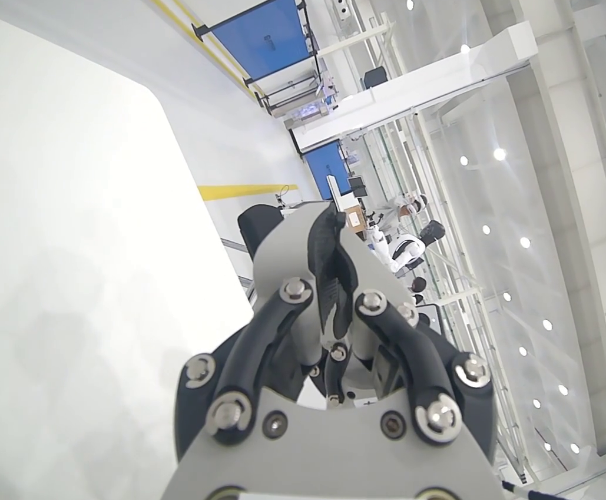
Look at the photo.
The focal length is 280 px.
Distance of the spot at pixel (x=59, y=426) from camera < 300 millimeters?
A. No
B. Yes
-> B
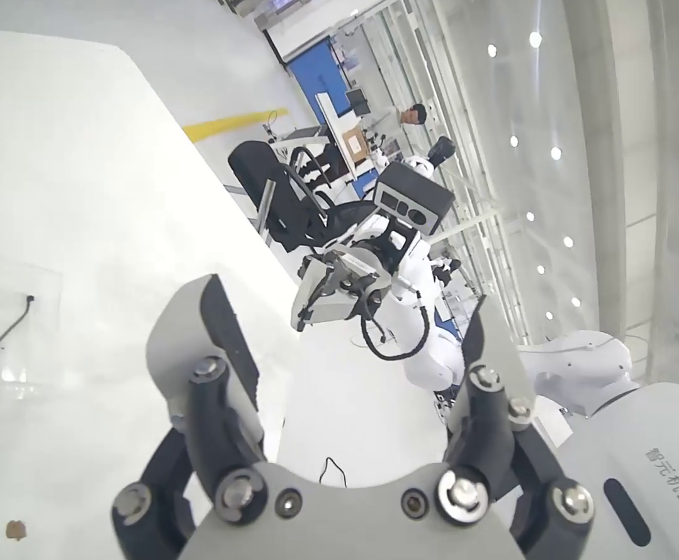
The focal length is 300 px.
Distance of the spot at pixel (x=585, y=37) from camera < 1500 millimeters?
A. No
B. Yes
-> A
